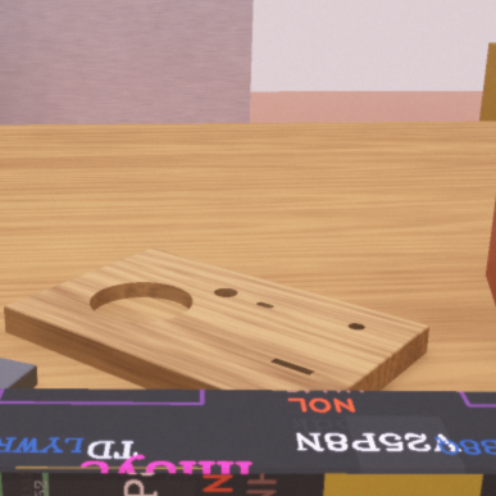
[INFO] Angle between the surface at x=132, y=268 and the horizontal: 0°
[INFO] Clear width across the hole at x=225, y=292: 0.4 inches
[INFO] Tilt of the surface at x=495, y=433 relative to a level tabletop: 0°
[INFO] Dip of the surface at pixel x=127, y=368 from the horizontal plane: 90°
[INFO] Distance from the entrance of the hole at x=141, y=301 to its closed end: 0.3 inches
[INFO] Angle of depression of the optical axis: 19°
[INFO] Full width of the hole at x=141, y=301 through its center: 1.8 inches
